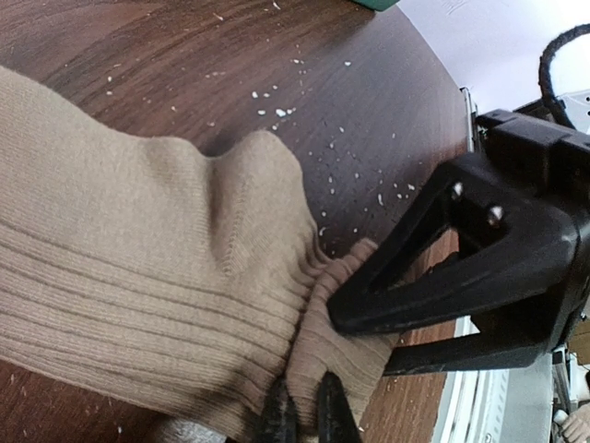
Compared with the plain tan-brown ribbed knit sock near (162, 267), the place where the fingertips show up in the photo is lower.
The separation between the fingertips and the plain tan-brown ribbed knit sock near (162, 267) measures 0.060 m.
